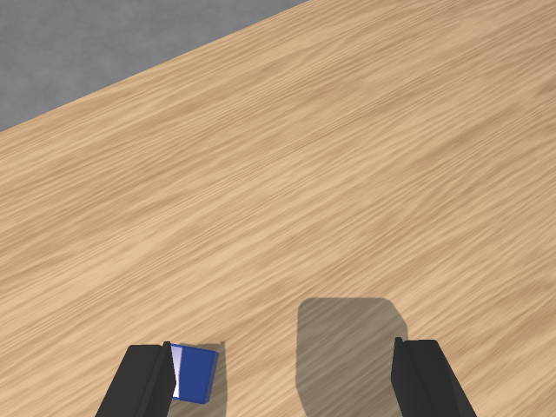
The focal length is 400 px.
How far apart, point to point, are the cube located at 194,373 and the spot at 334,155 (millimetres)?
about 129 mm

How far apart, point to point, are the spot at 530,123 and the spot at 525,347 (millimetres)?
about 128 mm

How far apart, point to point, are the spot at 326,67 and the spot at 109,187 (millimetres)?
about 142 mm

